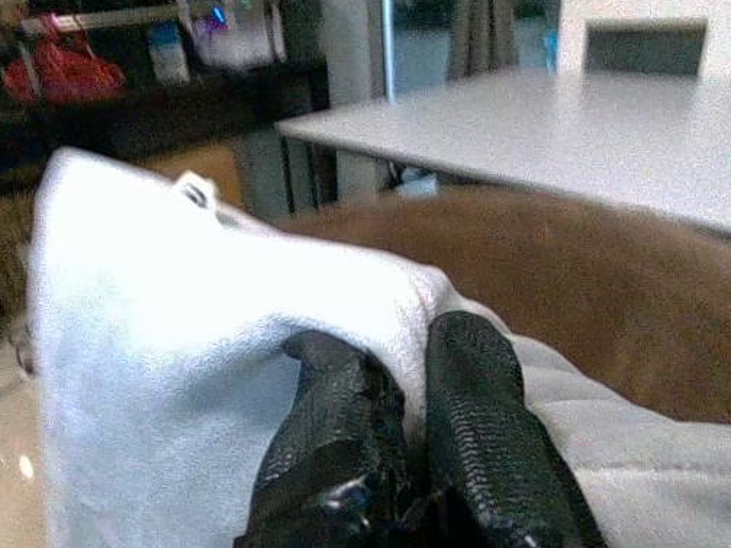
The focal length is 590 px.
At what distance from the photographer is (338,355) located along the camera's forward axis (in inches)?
3.02

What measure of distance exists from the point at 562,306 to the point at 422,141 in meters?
0.42

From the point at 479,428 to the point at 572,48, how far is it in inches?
52.22

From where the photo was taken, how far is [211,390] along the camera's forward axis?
9.3cm

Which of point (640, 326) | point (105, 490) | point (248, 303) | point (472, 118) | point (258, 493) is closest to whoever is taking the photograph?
point (258, 493)

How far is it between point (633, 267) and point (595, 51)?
2.916 ft

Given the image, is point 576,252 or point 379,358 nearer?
point 379,358

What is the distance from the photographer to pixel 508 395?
0.232 feet

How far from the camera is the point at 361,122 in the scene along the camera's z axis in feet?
3.14

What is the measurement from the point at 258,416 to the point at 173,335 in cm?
2.0

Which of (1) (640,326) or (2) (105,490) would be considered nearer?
(2) (105,490)

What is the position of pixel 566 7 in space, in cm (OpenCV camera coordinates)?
(40.9, -54.3, 121.5)

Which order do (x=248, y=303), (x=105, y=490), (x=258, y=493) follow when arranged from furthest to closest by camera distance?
(x=105, y=490) → (x=248, y=303) → (x=258, y=493)

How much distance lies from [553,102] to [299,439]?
1.02 m

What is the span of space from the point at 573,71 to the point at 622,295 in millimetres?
902

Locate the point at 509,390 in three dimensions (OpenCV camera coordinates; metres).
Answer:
(0.017, 0.014, 0.072)

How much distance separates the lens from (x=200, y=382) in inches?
3.65

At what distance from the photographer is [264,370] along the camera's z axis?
0.291ft

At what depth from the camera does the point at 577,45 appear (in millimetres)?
1217

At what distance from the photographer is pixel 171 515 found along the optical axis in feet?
0.36

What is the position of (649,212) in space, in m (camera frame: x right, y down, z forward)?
(0.251, -0.054, 0.530)

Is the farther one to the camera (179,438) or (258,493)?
(179,438)

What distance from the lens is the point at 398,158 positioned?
2.616ft
